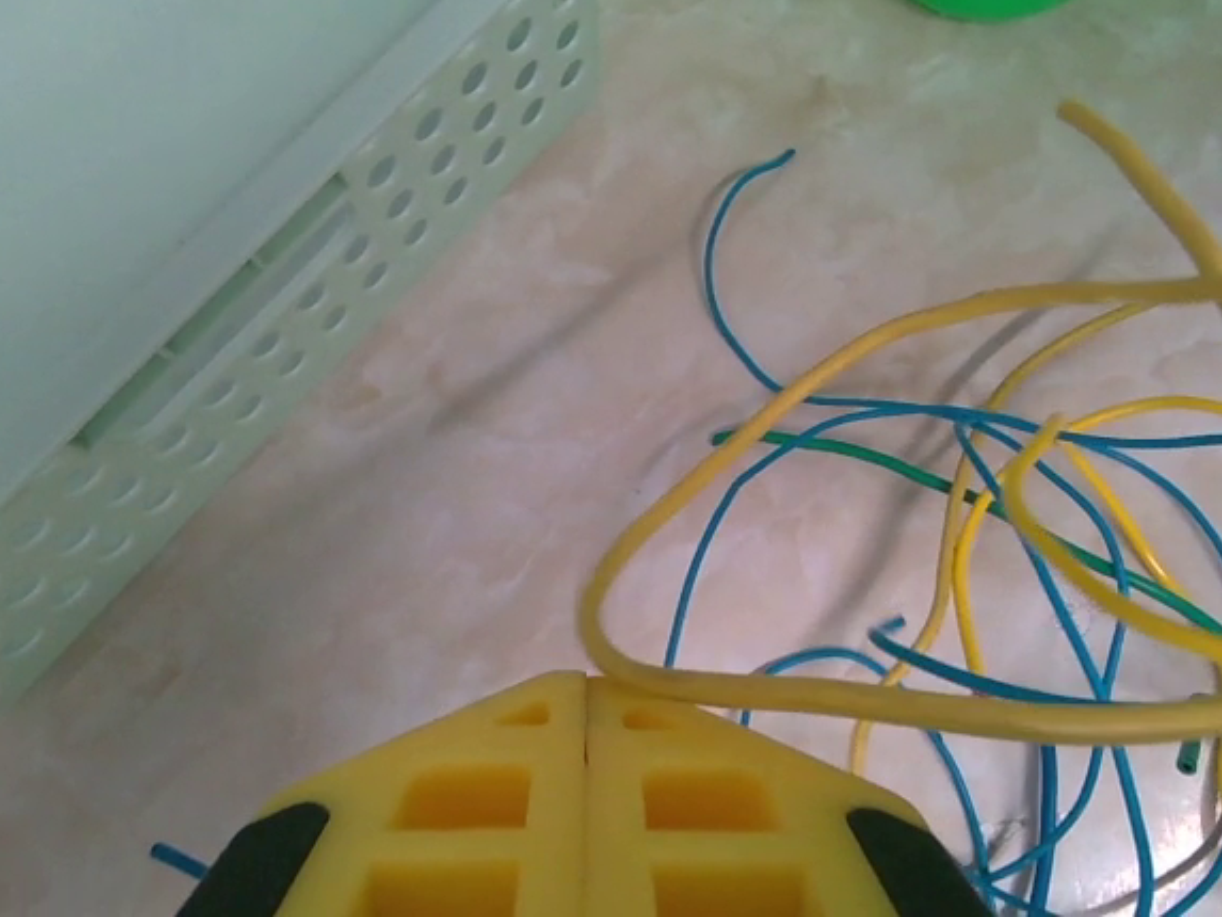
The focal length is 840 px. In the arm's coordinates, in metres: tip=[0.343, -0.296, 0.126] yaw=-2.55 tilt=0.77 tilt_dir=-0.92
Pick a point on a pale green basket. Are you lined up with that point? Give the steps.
Pale green basket: pixel (446, 129)
Where the gripper would land if lowered straight down: (613, 699)
Gap right in the picture: about -0.035 m
Gap up in the picture: about 0.122 m
Picture right, in the arm's axes = (cos(yaw), sin(yaw)) = (cos(-2.55), sin(-2.55)) = (-0.830, -0.558)
Picture up, in the arm's axes = (-sin(yaw), cos(yaw)) = (0.558, -0.830)
Move = gap right * picture right + gap up * picture up = -0.035 * (-0.830, -0.558) + 0.122 * (0.558, -0.830) = (0.097, -0.082) m
Target = tip + move = (0.343, -0.296) + (0.097, -0.082) = (0.440, -0.378) m
Length of the move = sqrt(0.097^2 + (-0.082)^2) = 0.127 m
Lined up (within 0.02 m)? 0.127 >= 0.02, so no
